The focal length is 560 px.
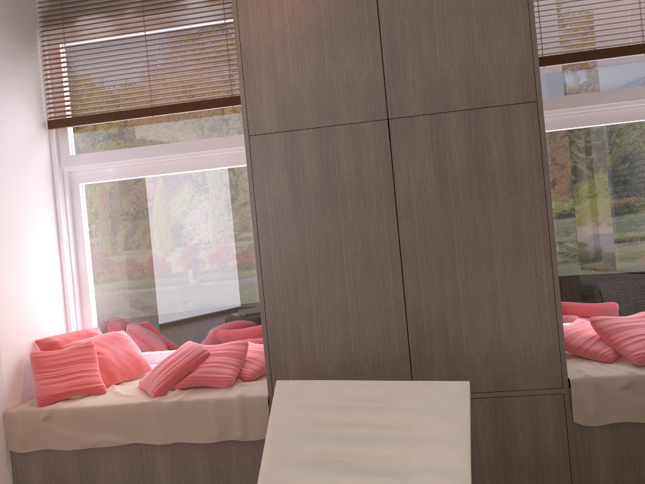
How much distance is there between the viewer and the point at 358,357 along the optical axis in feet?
8.79

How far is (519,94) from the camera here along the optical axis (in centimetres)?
256

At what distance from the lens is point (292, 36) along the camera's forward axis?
2.70 meters

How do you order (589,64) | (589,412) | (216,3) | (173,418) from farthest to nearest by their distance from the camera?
(216,3) → (589,64) → (173,418) → (589,412)

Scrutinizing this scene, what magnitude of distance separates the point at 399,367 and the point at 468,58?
148 cm

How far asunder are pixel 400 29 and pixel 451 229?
97cm

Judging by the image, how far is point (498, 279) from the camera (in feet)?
8.49

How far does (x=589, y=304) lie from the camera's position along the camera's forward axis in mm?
3222

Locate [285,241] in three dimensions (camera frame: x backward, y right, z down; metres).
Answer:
(-2.72, -0.18, 0.00)

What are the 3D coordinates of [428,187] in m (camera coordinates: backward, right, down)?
(-2.62, 0.50, -0.26)

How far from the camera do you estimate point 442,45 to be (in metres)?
2.60

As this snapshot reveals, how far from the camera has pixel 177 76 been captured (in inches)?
133

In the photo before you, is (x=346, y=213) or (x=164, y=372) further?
(x=164, y=372)

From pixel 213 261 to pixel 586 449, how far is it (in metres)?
2.28

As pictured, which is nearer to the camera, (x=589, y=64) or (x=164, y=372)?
(x=164, y=372)

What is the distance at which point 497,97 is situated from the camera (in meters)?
2.57

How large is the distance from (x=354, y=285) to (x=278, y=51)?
119 centimetres

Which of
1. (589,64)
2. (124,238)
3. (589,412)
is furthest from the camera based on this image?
(124,238)

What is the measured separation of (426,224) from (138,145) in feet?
6.33

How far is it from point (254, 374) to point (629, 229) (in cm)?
226

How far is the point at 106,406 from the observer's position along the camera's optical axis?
9.30 feet

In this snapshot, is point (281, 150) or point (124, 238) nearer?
point (281, 150)

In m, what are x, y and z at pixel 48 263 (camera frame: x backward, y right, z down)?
(-3.39, -1.66, 0.13)
